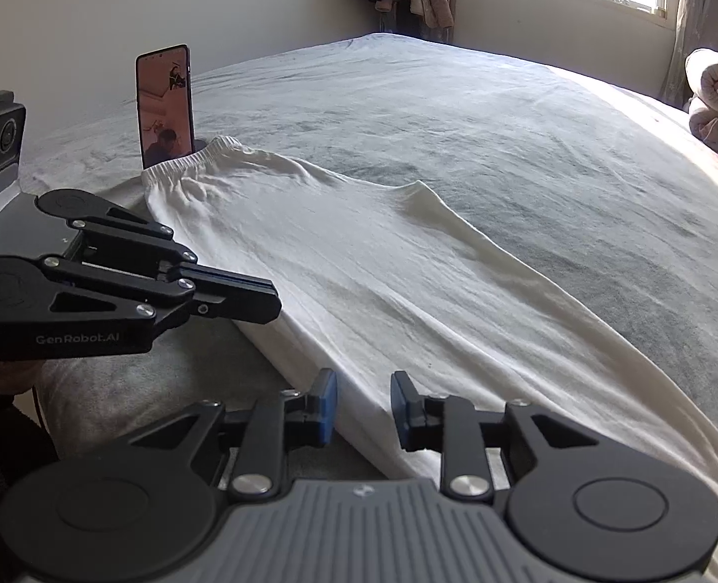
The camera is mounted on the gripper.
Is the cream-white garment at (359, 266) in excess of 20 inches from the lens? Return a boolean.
false
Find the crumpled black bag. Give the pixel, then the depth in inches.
can't see any crumpled black bag
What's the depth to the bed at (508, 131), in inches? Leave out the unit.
18.6
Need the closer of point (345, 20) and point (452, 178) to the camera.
point (452, 178)
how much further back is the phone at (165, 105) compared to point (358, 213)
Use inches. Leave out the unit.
3.5
